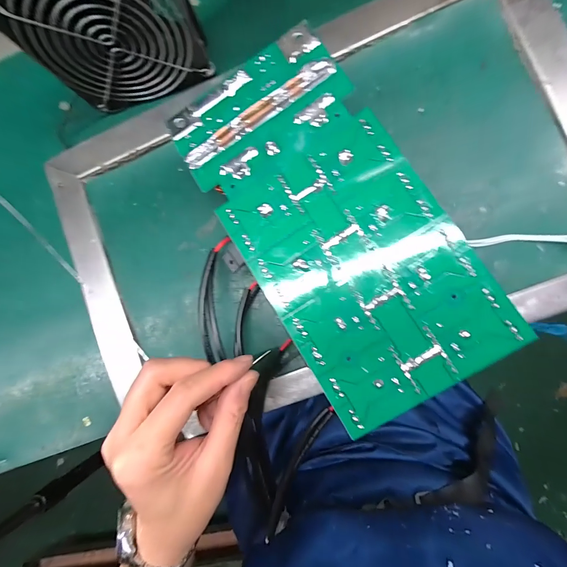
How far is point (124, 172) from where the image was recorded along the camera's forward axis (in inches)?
11.25

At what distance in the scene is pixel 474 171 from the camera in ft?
0.791

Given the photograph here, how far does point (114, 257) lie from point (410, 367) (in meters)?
0.271

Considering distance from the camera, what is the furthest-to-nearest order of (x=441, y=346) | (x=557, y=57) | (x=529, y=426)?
(x=529, y=426) → (x=557, y=57) → (x=441, y=346)

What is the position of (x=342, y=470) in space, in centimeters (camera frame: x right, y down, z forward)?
(5.8, 18.3, 28.7)

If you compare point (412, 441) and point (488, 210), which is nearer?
point (488, 210)

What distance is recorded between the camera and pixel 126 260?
0.278 metres

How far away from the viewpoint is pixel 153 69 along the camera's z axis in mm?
245

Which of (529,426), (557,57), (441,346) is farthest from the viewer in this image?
(529,426)

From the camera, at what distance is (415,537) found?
0.182m

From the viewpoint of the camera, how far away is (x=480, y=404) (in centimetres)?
37.1

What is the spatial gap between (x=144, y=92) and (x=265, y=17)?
12.8 cm

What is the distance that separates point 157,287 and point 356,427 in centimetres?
20.7

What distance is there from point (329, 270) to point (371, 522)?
0.568ft

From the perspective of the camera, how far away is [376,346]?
0.190 meters

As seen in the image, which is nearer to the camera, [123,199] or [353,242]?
[353,242]

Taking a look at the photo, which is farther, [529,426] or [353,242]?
[529,426]

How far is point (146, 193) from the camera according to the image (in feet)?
0.933

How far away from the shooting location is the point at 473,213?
9.45 inches

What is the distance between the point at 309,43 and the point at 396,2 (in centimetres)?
11.1

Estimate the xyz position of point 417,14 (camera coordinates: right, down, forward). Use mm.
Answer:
(114, -230, 249)

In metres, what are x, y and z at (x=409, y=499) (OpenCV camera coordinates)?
(0.109, 0.188, 0.253)

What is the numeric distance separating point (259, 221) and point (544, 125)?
24.1 cm
